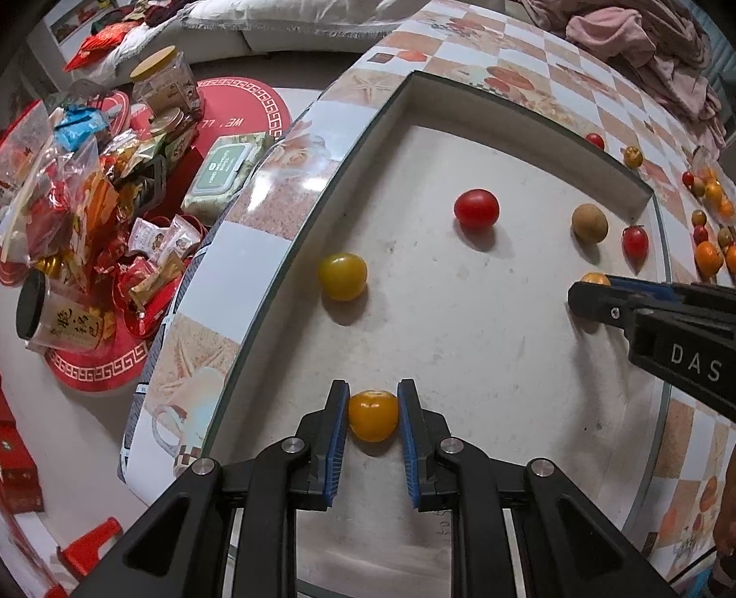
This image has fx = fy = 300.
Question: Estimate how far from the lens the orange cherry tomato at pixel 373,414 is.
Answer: approximately 10.8 centimetres

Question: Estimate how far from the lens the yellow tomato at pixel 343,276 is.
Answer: approximately 12.7 centimetres

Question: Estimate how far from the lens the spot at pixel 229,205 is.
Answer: approximately 17.3 centimetres

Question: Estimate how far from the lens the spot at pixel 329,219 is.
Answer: approximately 14.2 centimetres

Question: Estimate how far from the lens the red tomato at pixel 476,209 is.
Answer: approximately 13.8 centimetres

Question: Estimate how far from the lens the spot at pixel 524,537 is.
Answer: approximately 4.8 centimetres

